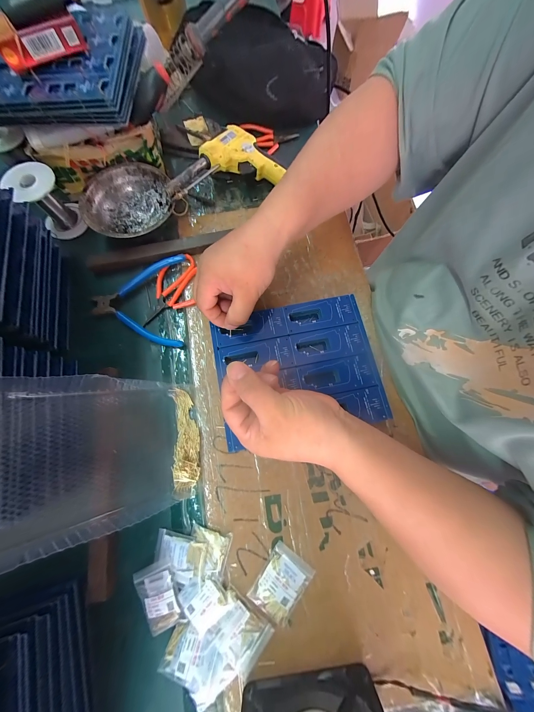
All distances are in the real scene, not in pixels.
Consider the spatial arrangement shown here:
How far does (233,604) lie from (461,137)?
512 millimetres

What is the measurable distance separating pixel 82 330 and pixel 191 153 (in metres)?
0.332

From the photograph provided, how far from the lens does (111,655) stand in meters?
0.224

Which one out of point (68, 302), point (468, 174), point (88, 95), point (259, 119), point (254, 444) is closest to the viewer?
point (254, 444)

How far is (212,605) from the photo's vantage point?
22.7 centimetres

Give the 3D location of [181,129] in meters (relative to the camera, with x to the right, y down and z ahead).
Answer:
(-0.141, -0.371, 0.375)

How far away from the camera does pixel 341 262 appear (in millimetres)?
338

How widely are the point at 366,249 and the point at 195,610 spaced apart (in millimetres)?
933

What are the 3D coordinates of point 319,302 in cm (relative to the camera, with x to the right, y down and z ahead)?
(6.9, -7.0, 30.2)

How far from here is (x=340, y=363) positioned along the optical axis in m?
0.283

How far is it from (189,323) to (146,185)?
0.235 meters

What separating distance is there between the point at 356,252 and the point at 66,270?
435mm

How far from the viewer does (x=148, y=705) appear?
22.0 centimetres

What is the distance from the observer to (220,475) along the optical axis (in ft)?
0.878

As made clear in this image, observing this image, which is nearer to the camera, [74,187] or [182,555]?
[182,555]

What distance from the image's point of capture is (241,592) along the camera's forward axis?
237 mm

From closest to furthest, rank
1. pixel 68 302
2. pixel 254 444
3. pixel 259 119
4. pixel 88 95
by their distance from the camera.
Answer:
pixel 254 444
pixel 88 95
pixel 68 302
pixel 259 119

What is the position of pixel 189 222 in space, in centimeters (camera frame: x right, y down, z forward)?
(-12.0, -20.8, 35.5)

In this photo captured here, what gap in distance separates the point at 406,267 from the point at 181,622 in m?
0.479

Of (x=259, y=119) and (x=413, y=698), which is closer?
(x=413, y=698)

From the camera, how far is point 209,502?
26.1cm

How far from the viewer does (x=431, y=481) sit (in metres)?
0.205

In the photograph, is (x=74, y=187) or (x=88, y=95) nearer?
(x=88, y=95)
